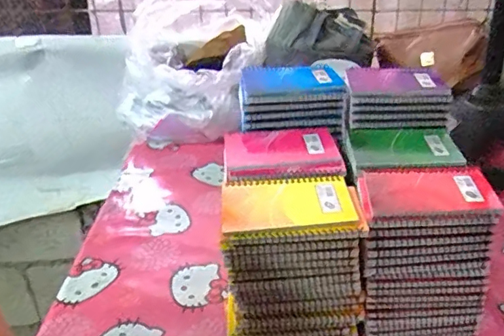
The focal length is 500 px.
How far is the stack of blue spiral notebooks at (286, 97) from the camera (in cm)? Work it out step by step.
Endpoints: (238, 94), (345, 100)
Actual size ≈ 14.5 cm
Size in pixels = √((345 - 238)² + (100 - 94)²) = 107 px
Depth = focal length · actual size / size in pixels = 500 · 14.5 / 107 = 67.8 cm
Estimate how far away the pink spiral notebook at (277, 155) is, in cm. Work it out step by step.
Endpoints: (223, 159), (340, 152)
Actual size ≈ 13.9 cm
Size in pixels = √((340 - 223)² + (159 - 152)²) = 117 px
Depth = focal length · actual size / size in pixels = 500 · 13.9 / 117 = 59.4 cm
